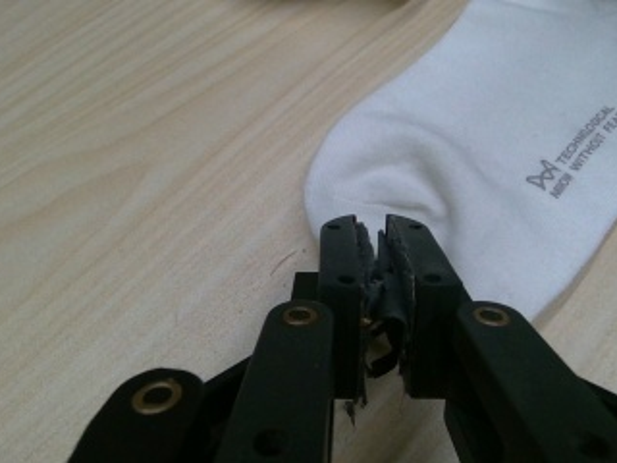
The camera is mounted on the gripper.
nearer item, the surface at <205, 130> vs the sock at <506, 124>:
The sock at <506, 124>.
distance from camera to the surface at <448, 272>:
0.08 m.
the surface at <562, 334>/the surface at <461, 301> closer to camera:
The surface at <461, 301>.
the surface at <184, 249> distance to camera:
0.13 m.
